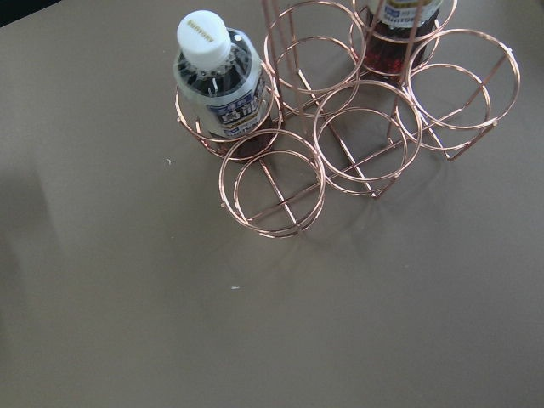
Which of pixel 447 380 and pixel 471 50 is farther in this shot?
pixel 471 50

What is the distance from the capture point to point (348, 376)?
0.40 meters

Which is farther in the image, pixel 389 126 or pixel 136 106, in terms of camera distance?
pixel 136 106

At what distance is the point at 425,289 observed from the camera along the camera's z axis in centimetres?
40.2

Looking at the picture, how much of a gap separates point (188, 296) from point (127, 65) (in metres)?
0.29

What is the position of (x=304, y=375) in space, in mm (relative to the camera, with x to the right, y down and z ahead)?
(33, 172, 403)

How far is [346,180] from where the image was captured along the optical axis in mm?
429

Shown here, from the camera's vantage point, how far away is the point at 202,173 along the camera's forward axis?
0.45 m

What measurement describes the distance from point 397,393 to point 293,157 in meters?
0.26

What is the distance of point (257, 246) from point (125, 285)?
153 millimetres

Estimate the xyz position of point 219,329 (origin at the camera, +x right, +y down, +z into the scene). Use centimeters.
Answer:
(-5.6, 13.1, 42.0)

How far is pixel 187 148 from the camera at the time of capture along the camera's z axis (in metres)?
0.46

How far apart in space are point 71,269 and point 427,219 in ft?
1.30

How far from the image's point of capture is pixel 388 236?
16.30 inches

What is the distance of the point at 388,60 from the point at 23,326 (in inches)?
19.31

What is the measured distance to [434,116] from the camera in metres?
0.43

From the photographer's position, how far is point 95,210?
45.7cm

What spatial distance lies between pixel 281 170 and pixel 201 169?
9.1 centimetres

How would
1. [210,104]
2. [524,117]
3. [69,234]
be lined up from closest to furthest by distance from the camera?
1. [210,104]
2. [524,117]
3. [69,234]

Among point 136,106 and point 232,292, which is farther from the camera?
point 136,106

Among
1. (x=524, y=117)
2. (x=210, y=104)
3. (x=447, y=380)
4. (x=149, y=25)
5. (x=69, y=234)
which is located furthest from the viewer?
(x=149, y=25)

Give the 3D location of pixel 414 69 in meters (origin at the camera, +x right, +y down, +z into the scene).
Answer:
(0.149, -0.144, 0.414)

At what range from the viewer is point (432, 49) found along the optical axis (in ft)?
1.41
